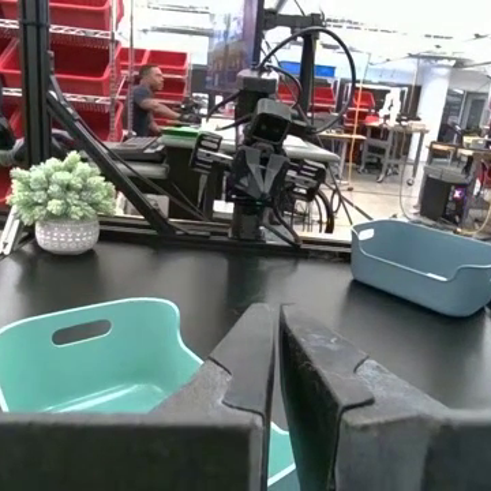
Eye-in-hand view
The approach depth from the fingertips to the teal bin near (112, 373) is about 8.6 in.
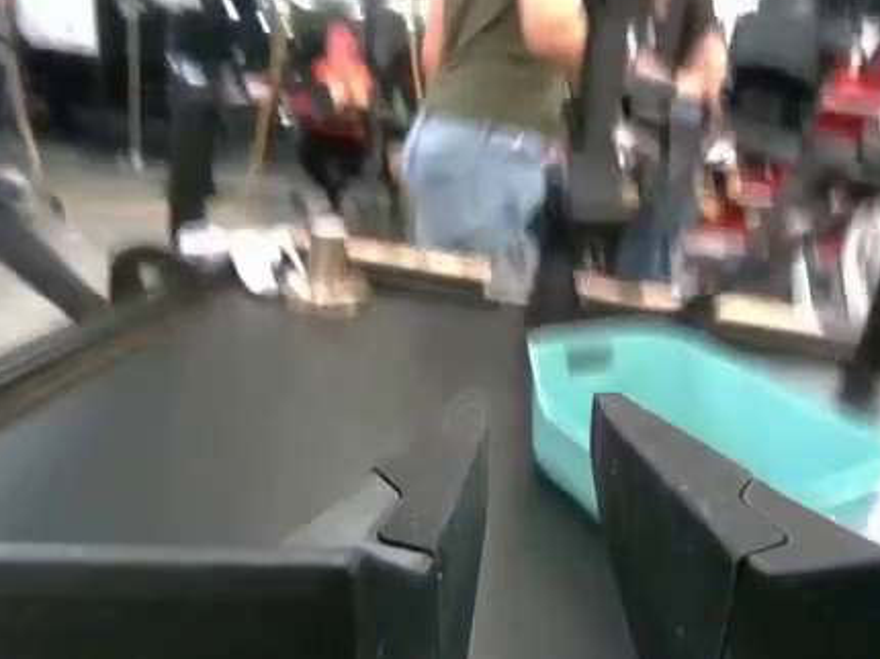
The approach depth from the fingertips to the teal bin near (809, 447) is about 12.1 in.
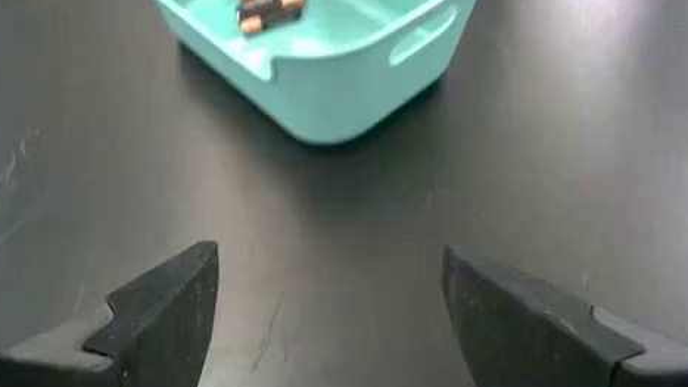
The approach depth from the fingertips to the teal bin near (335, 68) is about 5.4 in.
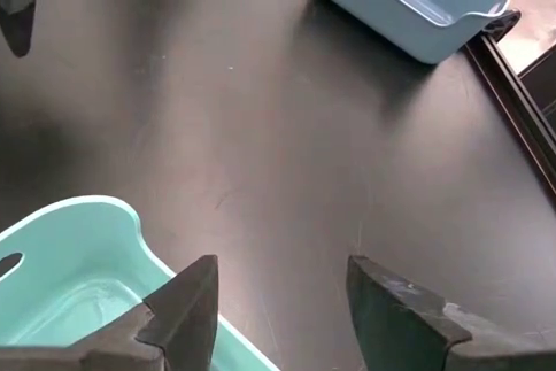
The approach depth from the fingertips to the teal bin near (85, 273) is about 4.0 in.
